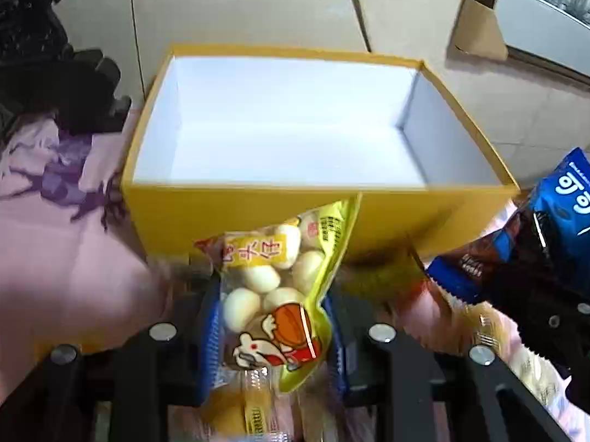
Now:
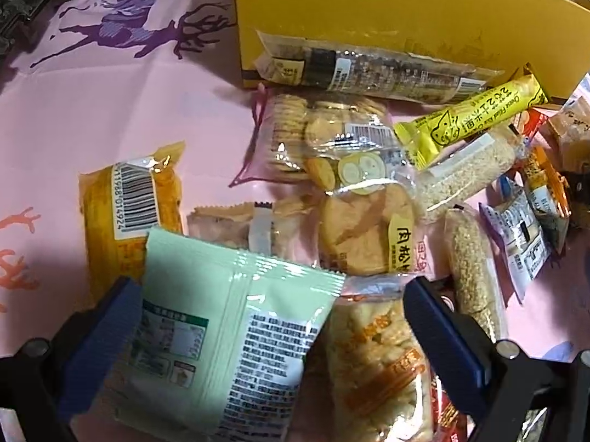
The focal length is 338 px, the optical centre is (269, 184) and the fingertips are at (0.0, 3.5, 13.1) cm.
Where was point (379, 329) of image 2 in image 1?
out of view
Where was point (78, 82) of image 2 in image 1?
[24, 242]
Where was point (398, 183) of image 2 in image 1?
[255, 386]
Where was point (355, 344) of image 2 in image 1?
out of view
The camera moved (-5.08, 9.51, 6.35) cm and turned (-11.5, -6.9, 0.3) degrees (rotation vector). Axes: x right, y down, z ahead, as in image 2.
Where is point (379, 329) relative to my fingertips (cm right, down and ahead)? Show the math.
Match in image 1: out of view, so can't triangulate
Estimated depth: about 13.9 cm
Right of the camera: about 5.0 cm
Down from the camera: about 6.7 cm
Offset = (right, down, depth) - fingertips = (5.0, 6.7, 13.9) - (0.0, 3.5, 13.1) = (5.0, 3.2, 0.8) cm
Between the fingers? no
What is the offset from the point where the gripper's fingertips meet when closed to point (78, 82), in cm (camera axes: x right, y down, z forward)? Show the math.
Match in image 1: (24, 242)
Lens distortion: too large to triangulate
Estimated depth: about 27.2 cm
Right of the camera: about -18.1 cm
Down from the camera: about -9.6 cm
Offset = (right, down, depth) - fingertips = (-18.1, -9.6, 27.2) - (0.0, 3.5, 13.1) = (-18.1, -13.1, 14.1) cm
Between the fingers? no
